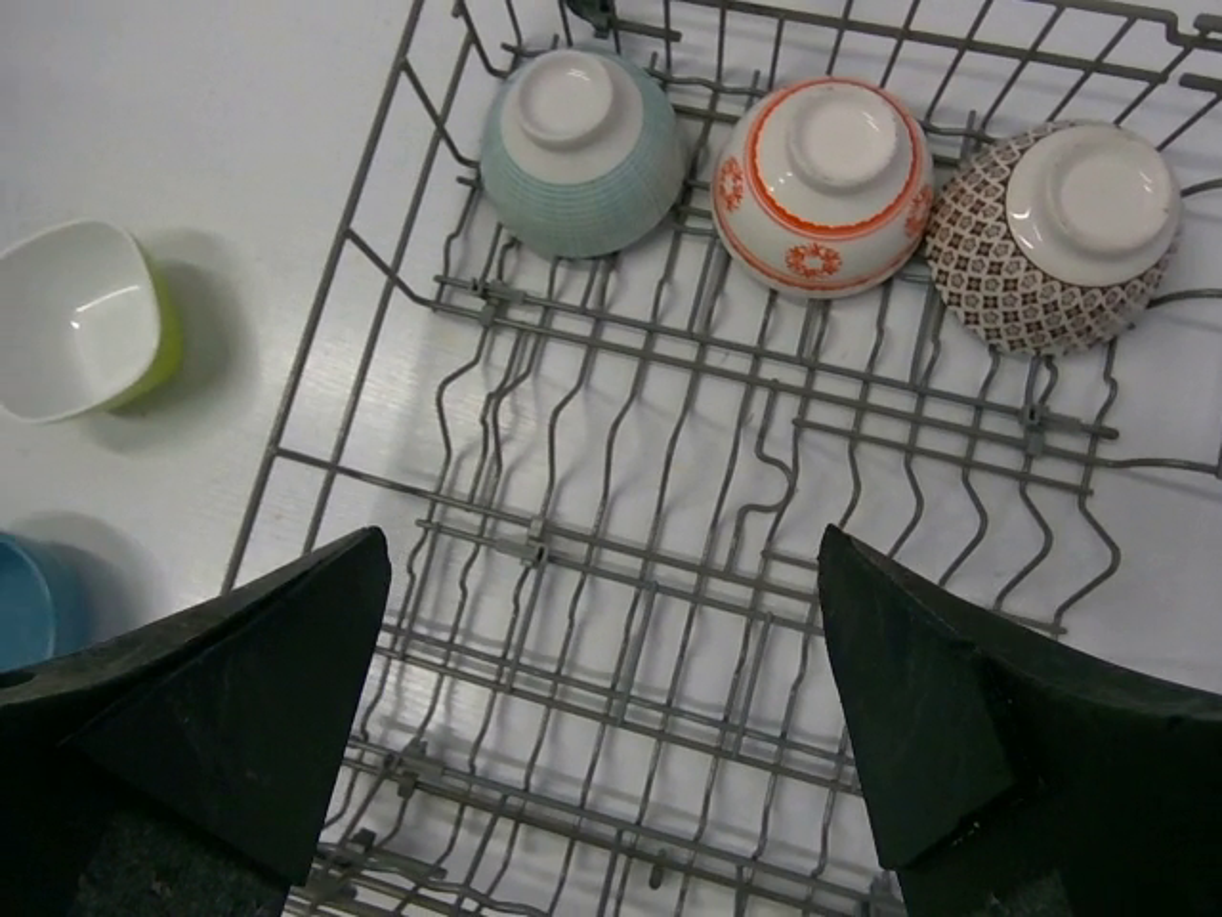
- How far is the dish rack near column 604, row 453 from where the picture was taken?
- 398mm
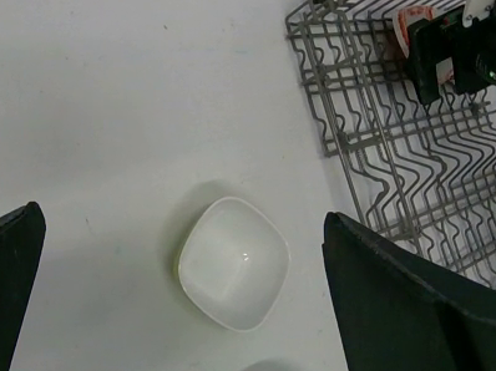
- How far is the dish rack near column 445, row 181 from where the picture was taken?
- 645mm
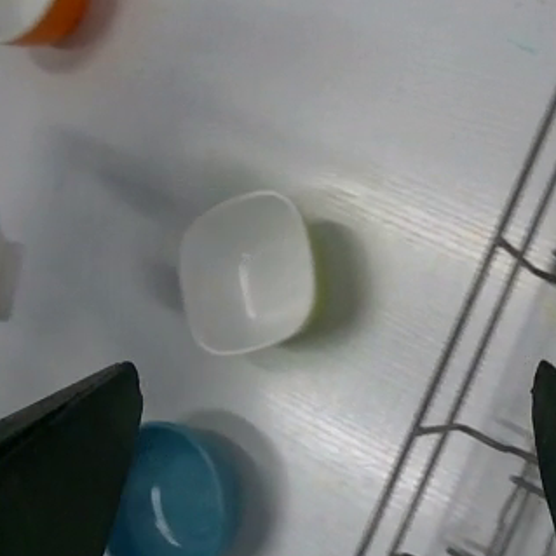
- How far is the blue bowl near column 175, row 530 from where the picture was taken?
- 501mm
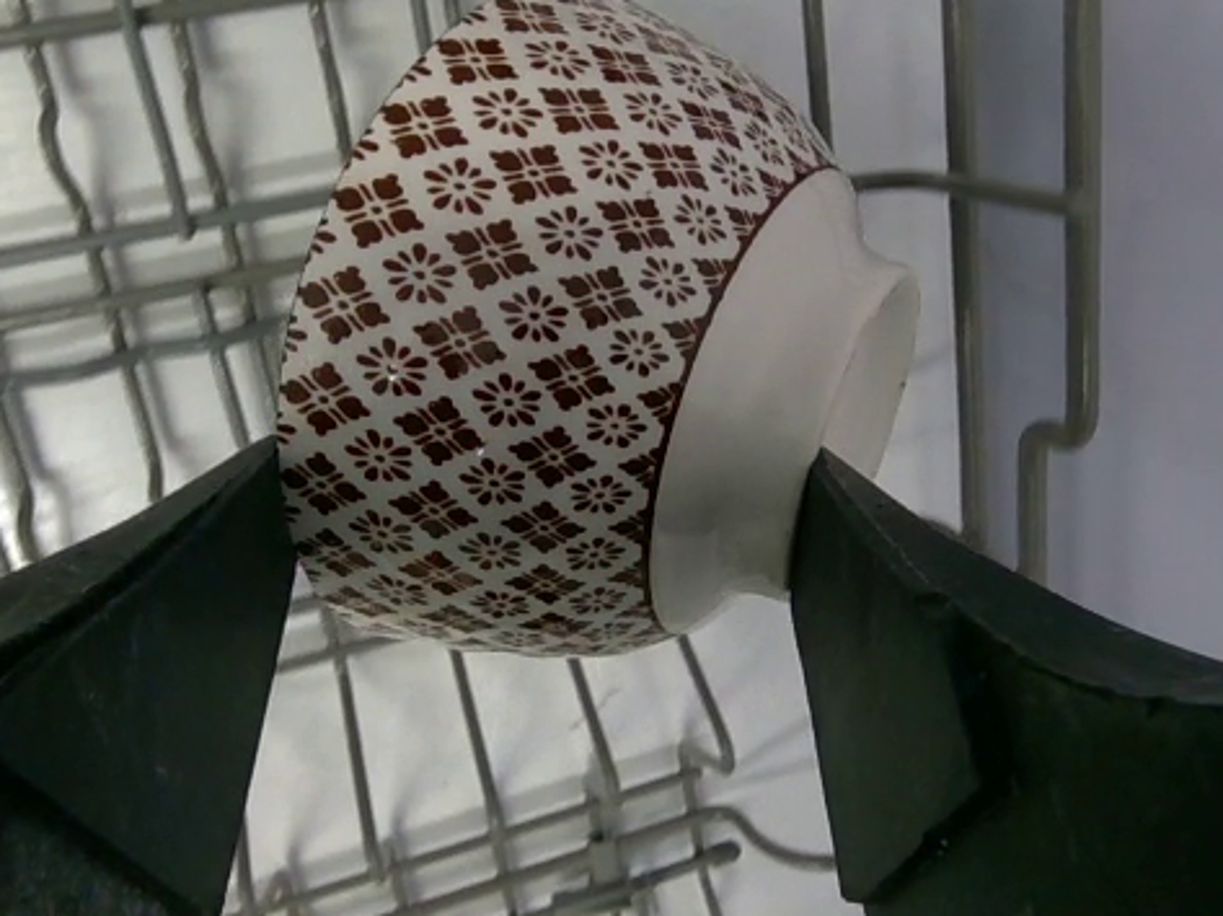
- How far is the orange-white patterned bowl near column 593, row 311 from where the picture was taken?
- 123mm
